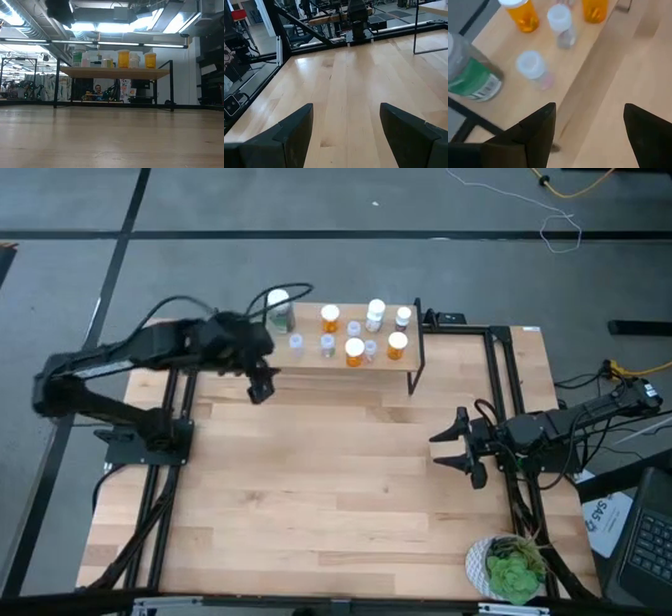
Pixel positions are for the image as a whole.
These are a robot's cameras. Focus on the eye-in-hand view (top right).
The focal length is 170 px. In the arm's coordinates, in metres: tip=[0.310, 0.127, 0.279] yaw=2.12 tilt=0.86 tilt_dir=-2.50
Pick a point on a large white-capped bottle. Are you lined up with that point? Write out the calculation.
Large white-capped bottle: at (449, 66)
Spot straight below the gripper: (594, 157)
Error right in the picture: about -0.139 m
Error up in the picture: about 0.060 m
Picture right, in the arm's axes = (cos(yaw), sin(yaw)) = (cos(2.12), sin(2.12)) = (-0.522, 0.853)
Picture up, in the arm's axes = (-sin(yaw), cos(yaw)) = (-0.853, -0.522)
Move = error right * picture right + error up * picture up = -0.139 * (-0.522, 0.853) + 0.060 * (-0.853, -0.522) = (0.021, -0.150) m
Target = tip + move = (0.310, 0.127) + (0.021, -0.150) = (0.331, -0.023) m
Length of the move = sqrt(0.021^2 + (-0.150)^2) = 0.151 m
Lined up (within 0.02 m)? 0.151 >= 0.02, so no
